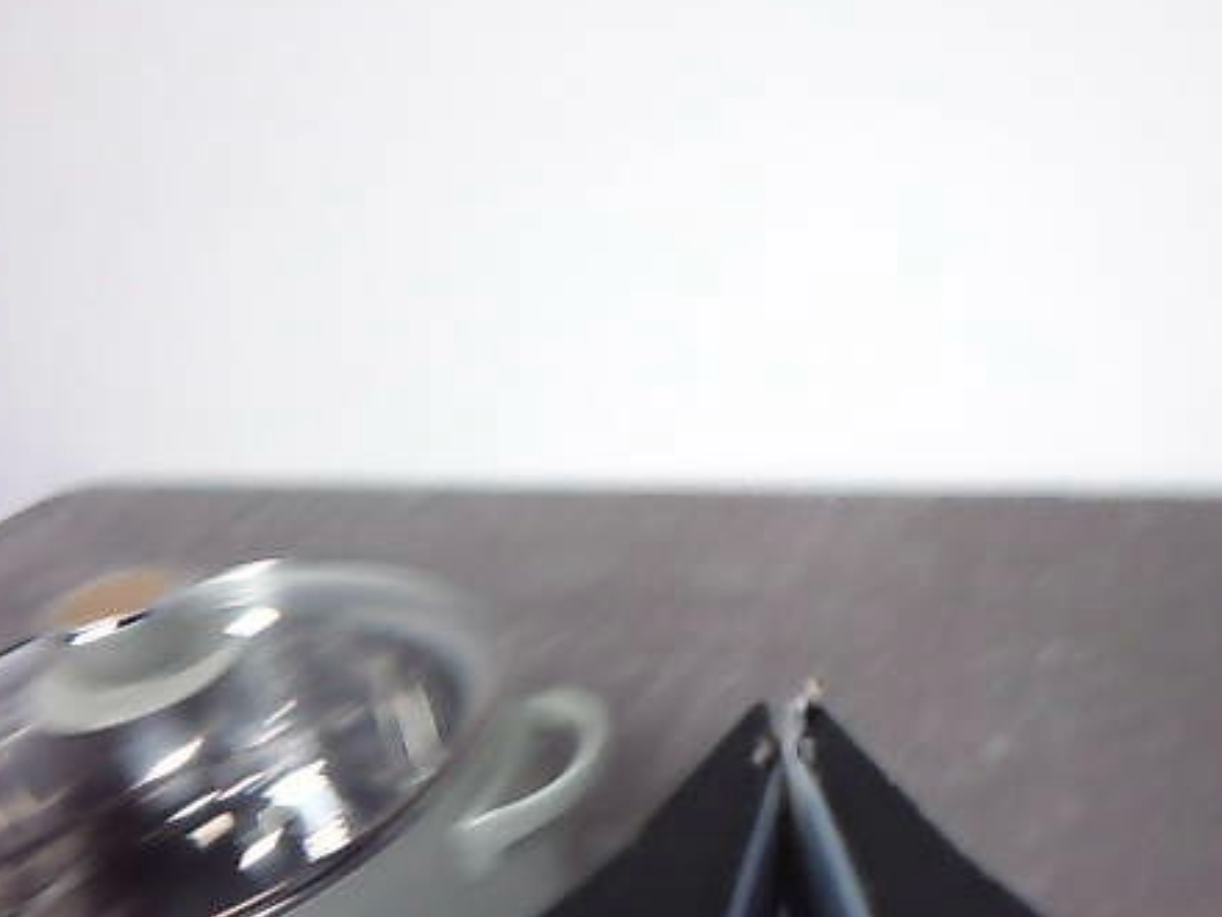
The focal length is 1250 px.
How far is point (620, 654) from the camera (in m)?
0.713
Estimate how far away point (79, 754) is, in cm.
51.1
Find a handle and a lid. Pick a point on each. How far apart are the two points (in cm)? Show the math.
Handle: at (570, 712), depth ≈ 45.2 cm
Lid: at (156, 773), depth ≈ 52.8 cm
Offset in the image plane ≈ 19.0 cm
Depth offset = 52.8 - 45.2 = 7.6 cm
Straight-line distance = sqrt(offset in the image plane^2 + depth offset^2) = sqrt(19.0^2 + 7.6^2) = 20.5 cm
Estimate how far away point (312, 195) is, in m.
0.873
